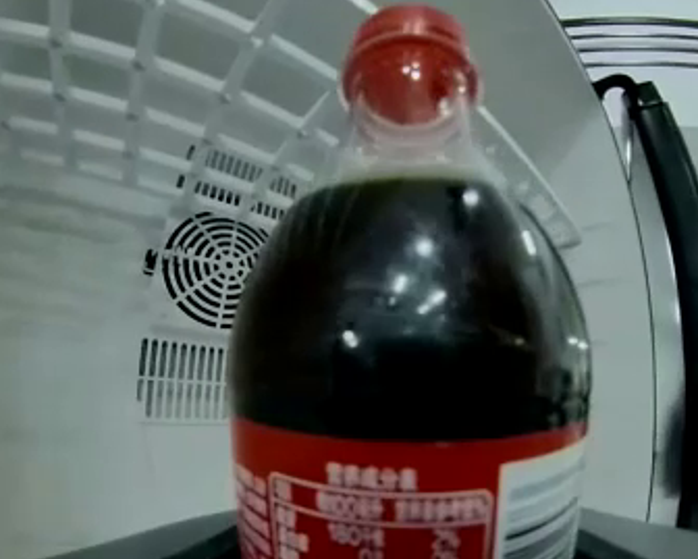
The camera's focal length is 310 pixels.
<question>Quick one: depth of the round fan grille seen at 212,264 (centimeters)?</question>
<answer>20.6 centimetres.</answer>
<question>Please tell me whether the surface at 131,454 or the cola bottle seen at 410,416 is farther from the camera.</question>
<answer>The surface at 131,454.</answer>
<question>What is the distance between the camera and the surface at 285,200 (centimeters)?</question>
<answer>19.7 centimetres.</answer>
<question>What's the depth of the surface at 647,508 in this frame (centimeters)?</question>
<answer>9.6 centimetres.</answer>
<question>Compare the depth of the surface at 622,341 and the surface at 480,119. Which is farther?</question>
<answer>The surface at 622,341.</answer>
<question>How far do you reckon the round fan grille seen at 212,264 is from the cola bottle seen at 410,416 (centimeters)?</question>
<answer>19.1 centimetres.</answer>
